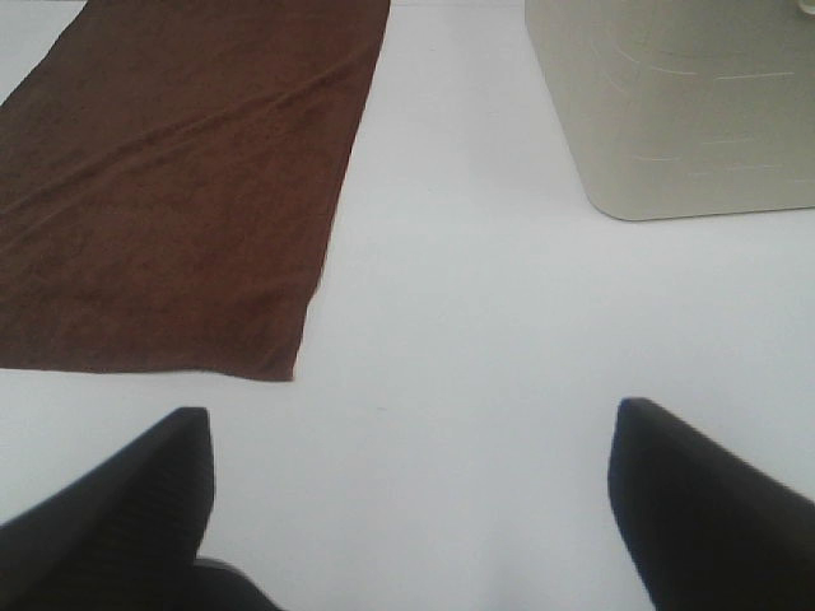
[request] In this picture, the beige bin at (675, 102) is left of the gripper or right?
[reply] right
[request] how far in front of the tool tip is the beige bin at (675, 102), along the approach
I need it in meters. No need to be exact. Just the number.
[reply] 0.28
